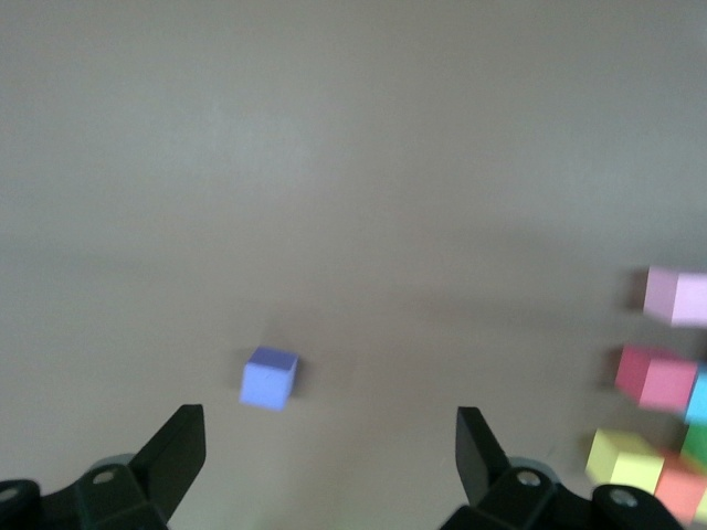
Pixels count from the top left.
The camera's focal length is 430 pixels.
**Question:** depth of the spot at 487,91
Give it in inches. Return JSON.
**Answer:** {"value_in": 21.5}

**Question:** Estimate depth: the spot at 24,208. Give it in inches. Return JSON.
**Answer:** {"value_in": 24.3}

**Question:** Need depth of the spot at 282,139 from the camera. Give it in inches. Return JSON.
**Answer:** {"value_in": 22.6}

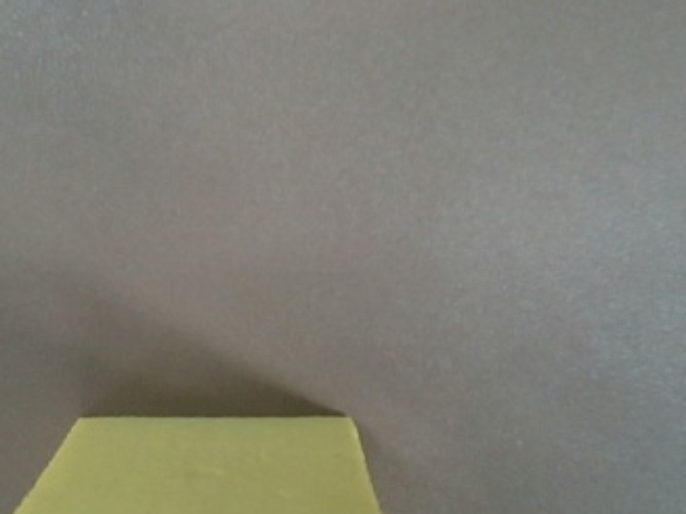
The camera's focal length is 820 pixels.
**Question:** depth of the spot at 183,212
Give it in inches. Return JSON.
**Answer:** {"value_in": 6.8}

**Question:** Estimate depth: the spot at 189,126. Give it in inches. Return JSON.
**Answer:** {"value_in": 6.7}

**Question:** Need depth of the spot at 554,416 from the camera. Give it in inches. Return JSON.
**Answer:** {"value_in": 7.3}

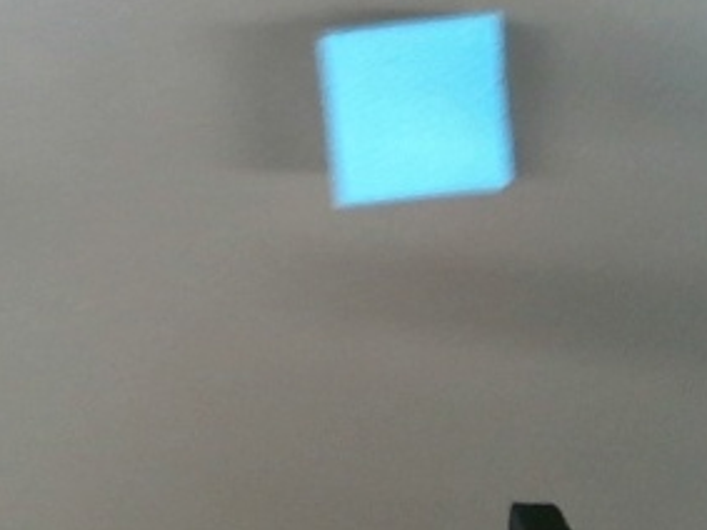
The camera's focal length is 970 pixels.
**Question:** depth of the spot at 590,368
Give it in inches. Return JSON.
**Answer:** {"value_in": 16.8}

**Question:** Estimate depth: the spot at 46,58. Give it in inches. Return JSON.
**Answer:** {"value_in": 15.0}

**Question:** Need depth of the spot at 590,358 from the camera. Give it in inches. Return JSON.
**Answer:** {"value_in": 16.7}

